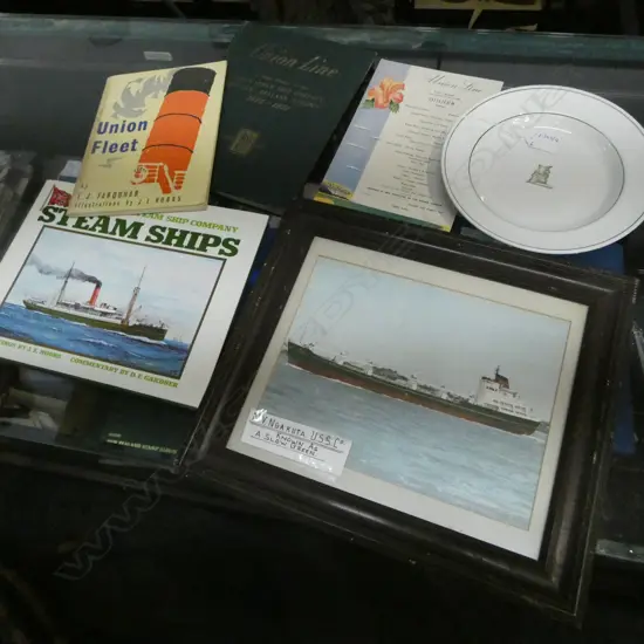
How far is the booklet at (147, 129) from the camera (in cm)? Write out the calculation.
Edge pixels: (69, 214), (225, 62)
Actual span ≈ 25.8 cm
Apparent span = √((225 - 69)² + (214 - 62)²) = 218 px
Focal length ≈ 600 px
Distance from the camera = focal length · actual span / apparent span = 600 · 25.8 / 218 = 71.0 cm
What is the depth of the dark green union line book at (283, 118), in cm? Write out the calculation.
Edge pixels: (300, 28), (246, 203)
Actual span ≈ 24.3 cm
Apparent span = √((300 - 246)² + (203 - 28)²) = 183 px
Distance from the camera = focal length · actual span / apparent span = 600 · 24.3 / 183 = 79.7 cm
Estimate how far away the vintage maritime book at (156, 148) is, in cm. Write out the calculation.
Edge pixels: (69, 214), (225, 62)
Actual span ≈ 25.8 cm
Apparent span = √((225 - 69)² + (214 - 62)²) = 218 px
Distance from the camera = focal length · actual span / apparent span = 600 · 25.8 / 218 = 71.0 cm
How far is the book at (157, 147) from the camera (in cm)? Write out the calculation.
Edge pixels: (69, 214), (225, 61)
Actual span ≈ 25.9 cm
Apparent span = √((225 - 69)² + (214 - 61)²) = 219 px
Distance from the camera = focal length · actual span / apparent span = 600 · 25.9 / 219 = 71.0 cm
